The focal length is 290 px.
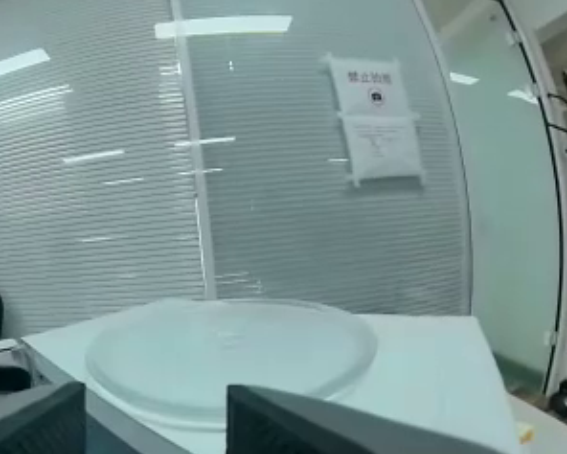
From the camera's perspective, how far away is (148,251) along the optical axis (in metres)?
0.840

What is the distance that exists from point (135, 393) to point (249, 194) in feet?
2.675

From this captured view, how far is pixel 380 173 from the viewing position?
3.546 feet

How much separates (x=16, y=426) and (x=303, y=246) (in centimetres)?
95.7

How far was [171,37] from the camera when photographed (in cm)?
89.4

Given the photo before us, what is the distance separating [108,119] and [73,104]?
151mm

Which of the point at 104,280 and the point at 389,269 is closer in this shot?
the point at 104,280

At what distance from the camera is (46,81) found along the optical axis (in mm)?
746

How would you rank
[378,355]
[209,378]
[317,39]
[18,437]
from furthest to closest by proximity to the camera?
[317,39]
[378,355]
[209,378]
[18,437]

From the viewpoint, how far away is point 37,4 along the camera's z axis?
2.407 ft

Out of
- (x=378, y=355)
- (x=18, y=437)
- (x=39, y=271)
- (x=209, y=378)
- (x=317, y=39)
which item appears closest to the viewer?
(x=18, y=437)

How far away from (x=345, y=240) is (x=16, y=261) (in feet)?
3.781

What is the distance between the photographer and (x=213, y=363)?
0.750ft

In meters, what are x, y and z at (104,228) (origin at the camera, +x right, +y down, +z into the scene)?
(-0.559, 0.002, 0.798)

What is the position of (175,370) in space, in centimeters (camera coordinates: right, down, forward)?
(-8.0, 11.7, 20.7)

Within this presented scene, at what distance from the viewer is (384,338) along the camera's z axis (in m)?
0.281

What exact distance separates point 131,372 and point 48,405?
0.153 m

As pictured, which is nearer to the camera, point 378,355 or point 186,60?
point 378,355

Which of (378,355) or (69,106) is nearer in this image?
(378,355)

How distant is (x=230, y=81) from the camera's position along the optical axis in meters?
0.948

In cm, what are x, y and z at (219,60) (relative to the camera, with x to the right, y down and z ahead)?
(-18.5, -58.7, 94.0)

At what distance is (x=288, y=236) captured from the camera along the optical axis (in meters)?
0.979

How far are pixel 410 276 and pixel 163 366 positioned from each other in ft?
3.481
